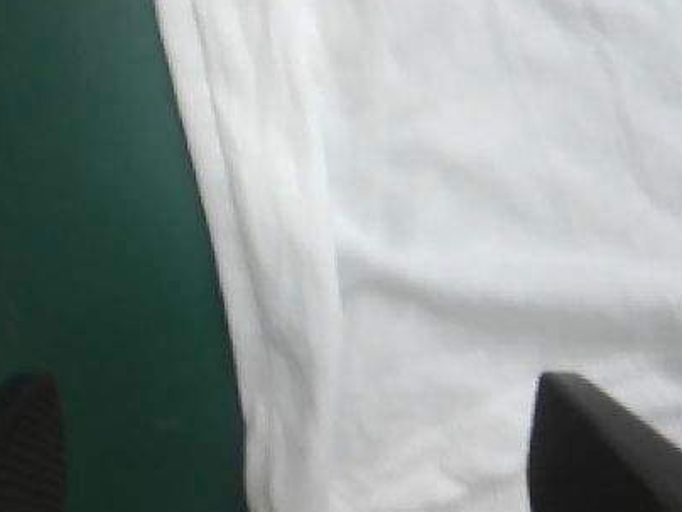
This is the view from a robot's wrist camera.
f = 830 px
**Question:** From where this photo was taken, how far away is the surface at <485, 509>?
**Answer:** 24.3cm, roughly.

**Question:** Tell me the distance between the camera and the surface at <444, 14>.
**Answer:** Estimated at 23.2cm.

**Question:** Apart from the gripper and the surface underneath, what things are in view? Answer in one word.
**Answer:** Cloth

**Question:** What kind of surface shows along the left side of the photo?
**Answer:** It is a plain, dark green surface.

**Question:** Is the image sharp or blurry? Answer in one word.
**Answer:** Blurry

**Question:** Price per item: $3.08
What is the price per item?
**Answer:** $3.08 per item

**Question:** Camera distance of the surface at <58, 76>?
**Answer:** That's 21.9cm.

**Question:** The surface at <416, 430> is how far from the camera?
**Answer:** The camera is 23.9cm from the surface at <416, 430>.

